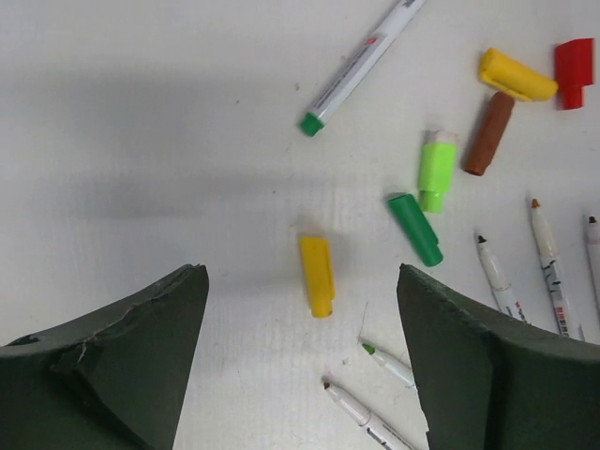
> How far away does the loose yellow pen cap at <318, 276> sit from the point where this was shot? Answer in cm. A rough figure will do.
18cm.
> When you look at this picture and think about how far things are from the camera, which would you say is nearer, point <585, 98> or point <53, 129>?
Point <53, 129>.
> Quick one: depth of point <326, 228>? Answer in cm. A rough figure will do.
19cm.
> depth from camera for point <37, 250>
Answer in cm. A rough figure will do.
17cm.
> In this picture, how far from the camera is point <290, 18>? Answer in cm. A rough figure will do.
17cm.
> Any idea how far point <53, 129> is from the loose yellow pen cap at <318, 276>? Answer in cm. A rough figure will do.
14cm.
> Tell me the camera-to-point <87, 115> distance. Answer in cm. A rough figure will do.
17cm.
